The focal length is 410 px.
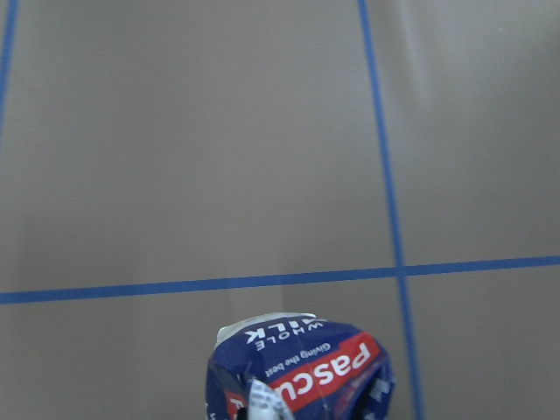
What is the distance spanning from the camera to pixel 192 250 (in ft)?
1.279

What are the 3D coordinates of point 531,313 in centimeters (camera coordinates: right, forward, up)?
(26.9, 43.4, -10.8)

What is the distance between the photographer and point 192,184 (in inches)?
16.02

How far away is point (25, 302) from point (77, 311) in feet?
0.146

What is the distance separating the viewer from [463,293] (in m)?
0.427

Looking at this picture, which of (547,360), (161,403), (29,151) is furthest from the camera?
(547,360)

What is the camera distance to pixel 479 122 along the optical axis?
48.6 cm

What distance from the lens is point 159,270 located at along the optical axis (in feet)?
1.246

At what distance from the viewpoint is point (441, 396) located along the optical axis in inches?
15.53

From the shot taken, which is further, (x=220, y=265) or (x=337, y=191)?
(x=337, y=191)

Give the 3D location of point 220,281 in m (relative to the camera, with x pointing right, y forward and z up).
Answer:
(-0.057, 0.387, -0.065)

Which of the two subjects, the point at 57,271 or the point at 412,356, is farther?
the point at 412,356

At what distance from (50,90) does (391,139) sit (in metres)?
0.362

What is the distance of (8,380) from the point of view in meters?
0.337

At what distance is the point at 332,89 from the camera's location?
46.3 centimetres

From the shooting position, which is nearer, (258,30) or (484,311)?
(484,311)

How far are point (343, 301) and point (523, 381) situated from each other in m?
0.205

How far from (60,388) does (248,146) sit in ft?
0.915

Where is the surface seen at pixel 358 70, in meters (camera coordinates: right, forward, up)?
(0.091, 0.476, 0.166)

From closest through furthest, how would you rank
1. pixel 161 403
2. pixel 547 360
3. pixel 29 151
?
pixel 161 403 < pixel 29 151 < pixel 547 360

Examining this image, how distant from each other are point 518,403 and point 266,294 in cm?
27.7

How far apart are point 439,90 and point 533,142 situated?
0.131m

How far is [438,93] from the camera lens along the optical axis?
1.598ft
